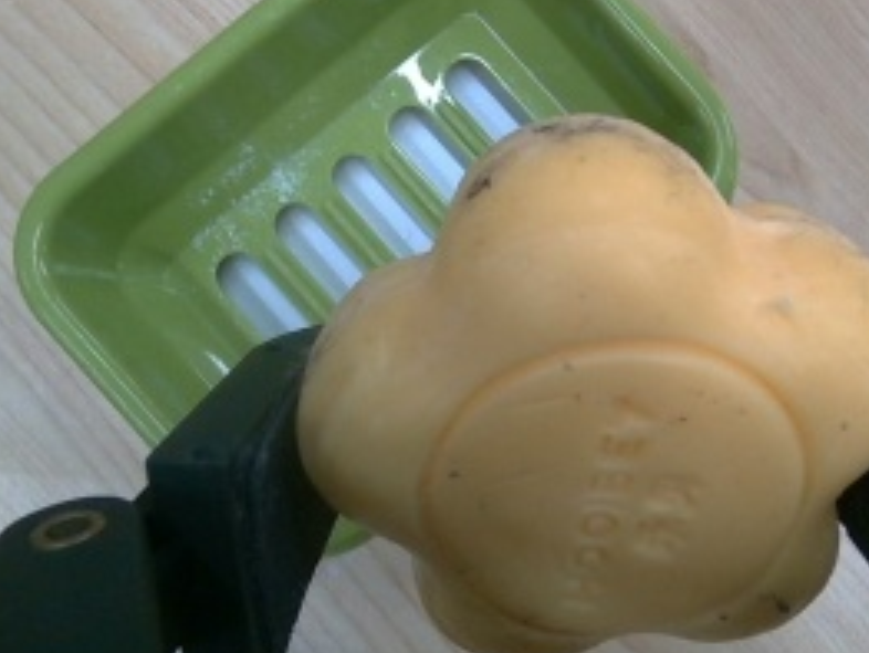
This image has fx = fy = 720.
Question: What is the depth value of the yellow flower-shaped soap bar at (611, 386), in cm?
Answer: I'd say 6 cm.

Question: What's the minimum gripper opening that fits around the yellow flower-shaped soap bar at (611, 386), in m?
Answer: I'd say 0.06 m.

